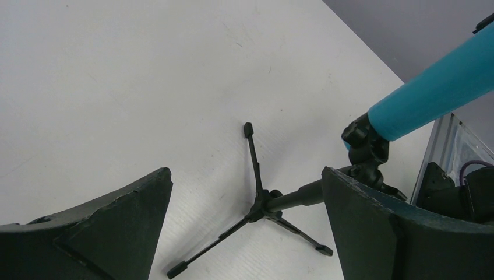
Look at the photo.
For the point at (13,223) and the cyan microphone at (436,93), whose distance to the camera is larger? the cyan microphone at (436,93)
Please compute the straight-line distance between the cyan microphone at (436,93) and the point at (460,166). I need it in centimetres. 55.0 cm
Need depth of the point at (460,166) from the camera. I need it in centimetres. 56.3 cm
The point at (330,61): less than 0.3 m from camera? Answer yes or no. no
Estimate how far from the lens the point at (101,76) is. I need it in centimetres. 31.1 cm
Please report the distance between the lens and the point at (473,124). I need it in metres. 0.630 m
